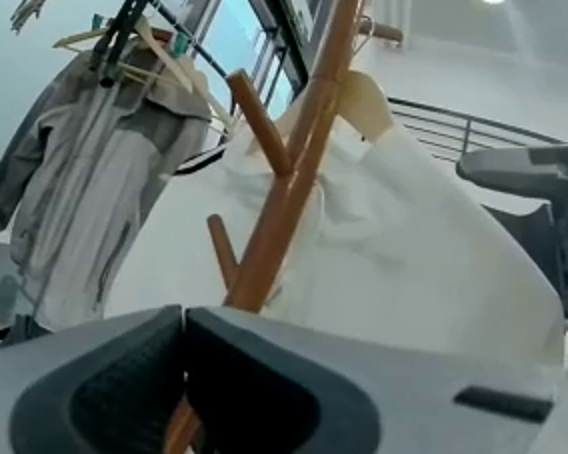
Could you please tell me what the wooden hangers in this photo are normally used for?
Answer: Hanging up clothes
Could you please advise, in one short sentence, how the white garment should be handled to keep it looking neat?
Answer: Hold it gently with clean grippers and avoid creasing or dragging it.
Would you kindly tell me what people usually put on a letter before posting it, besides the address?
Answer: A postage stamp
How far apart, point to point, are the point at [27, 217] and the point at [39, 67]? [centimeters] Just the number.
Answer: 48.6
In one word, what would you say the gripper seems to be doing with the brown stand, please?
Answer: Grasping
